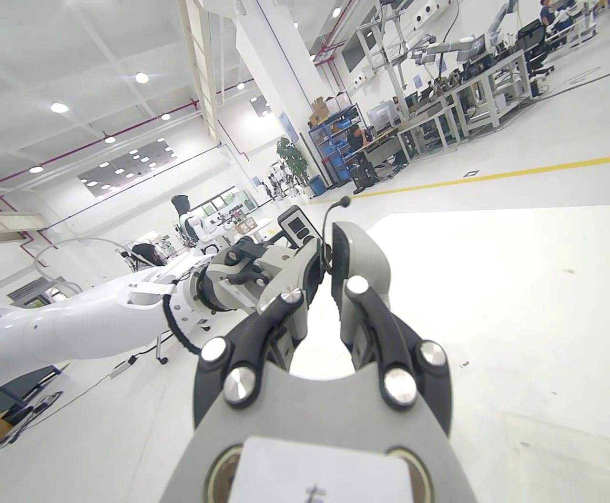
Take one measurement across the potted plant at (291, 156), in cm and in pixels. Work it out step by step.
Real size ≈ 126.6 cm
Opposite edges: (279, 140), (308, 179)
Apparent size = sqrt((308 - 279)^2 + (179 - 140)^2) = 49 px
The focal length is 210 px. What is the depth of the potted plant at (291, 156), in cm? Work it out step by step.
Depth = focal length * real size / apparent size = 210 * 126.6 / 49 = 542.6 cm
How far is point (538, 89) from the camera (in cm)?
320.4
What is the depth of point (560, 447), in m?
0.180
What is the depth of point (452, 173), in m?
2.627
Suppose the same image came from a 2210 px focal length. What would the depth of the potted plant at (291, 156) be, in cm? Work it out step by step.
Depth = focal length * real size / apparent size = 2210 * 126.6 / 49 = 5709.9 cm
